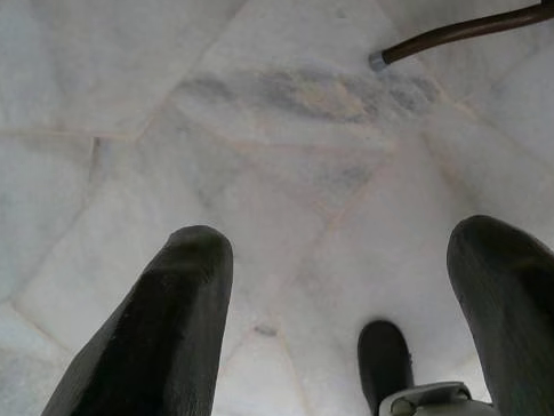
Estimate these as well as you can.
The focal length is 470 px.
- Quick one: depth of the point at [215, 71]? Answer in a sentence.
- The camera is separated from the point at [215, 71] by 720 millimetres.
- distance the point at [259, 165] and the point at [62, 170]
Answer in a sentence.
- From the point at [259, 165] to the point at [62, 170] it is 306 millimetres.
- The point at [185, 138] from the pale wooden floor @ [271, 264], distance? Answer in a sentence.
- I don't see a pale wooden floor.
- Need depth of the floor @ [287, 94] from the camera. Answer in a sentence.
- The z-distance from the camera to the floor @ [287, 94] is 698 millimetres.
